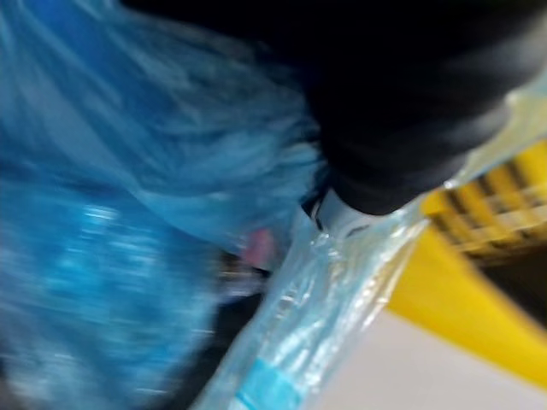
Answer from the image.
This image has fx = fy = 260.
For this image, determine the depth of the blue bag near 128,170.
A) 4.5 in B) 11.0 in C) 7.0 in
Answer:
A) 4.5 in
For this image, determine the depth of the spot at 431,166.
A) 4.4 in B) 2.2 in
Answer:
B) 2.2 in
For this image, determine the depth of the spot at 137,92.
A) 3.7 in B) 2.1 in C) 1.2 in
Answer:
A) 3.7 in
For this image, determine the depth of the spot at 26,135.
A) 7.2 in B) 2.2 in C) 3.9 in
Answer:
C) 3.9 in
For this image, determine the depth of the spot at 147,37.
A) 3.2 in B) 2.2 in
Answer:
A) 3.2 in
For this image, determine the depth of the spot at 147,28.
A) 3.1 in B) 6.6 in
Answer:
A) 3.1 in
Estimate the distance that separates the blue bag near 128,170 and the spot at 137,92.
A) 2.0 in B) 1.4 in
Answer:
B) 1.4 in
